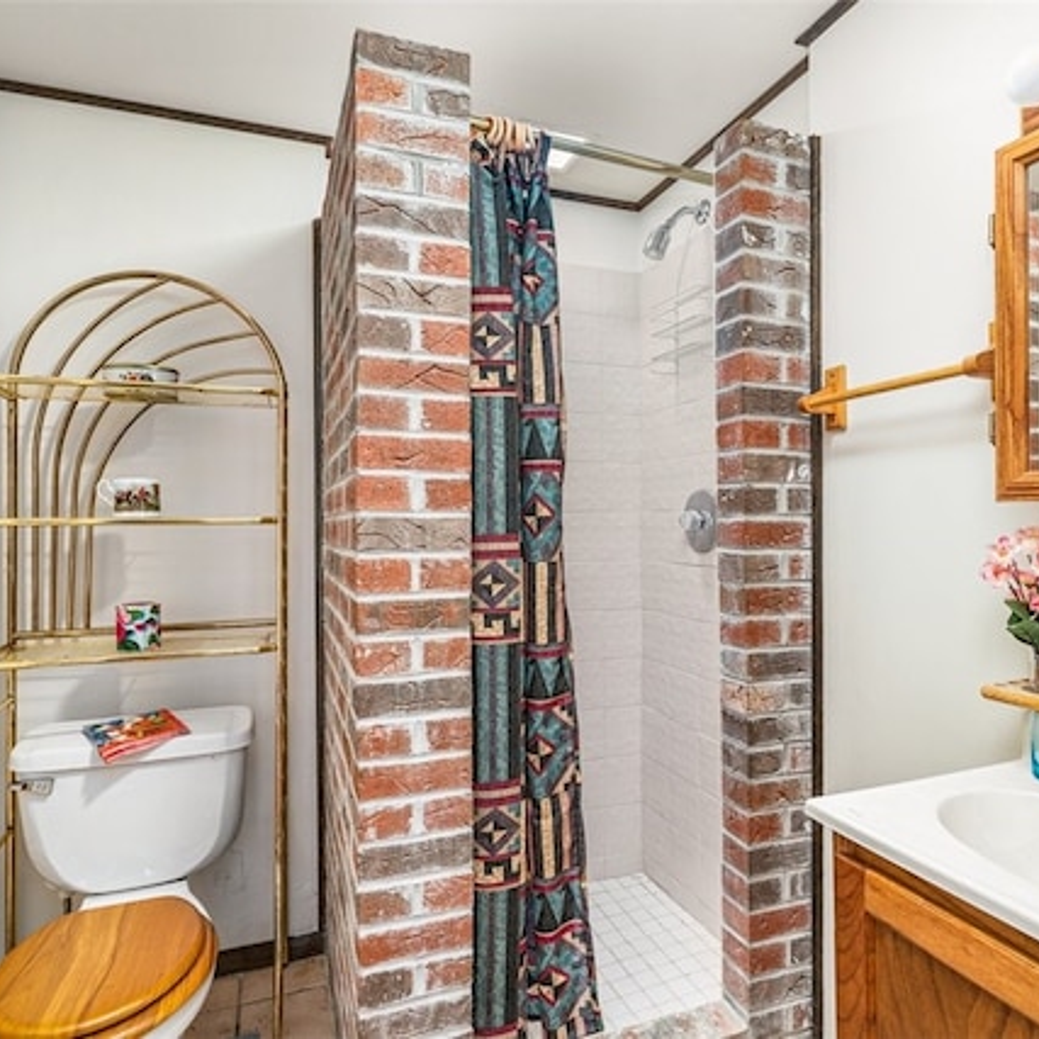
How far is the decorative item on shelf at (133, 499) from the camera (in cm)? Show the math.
Endpoints: (96, 496), (162, 496)
True size ≈ 16.3 cm
Size in the image = 162 − 96 = 66 px
Focal length ≈ 700 px
Distance = focal length × true size ÷ size in the image = 700 × 16.3 ÷ 66 = 172.9 cm
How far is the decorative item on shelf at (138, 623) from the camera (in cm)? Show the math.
Endpoints: (138, 601), (138, 652)
True size ≈ 12.4 cm
Size in the image = 652 − 601 = 51 px
Distance = focal length × true size ÷ size in the image = 700 × 12.4 ÷ 51 = 170.2 cm
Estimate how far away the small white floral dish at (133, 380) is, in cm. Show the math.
Endpoints: (97, 377), (179, 381)
True size ≈ 20.3 cm
Size in the image = √((179 − 97)² + (381 − 377)²) = 82 px
Distance = focal length × true size ÷ size in the image = 700 × 20.3 ÷ 82 = 173.3 cm
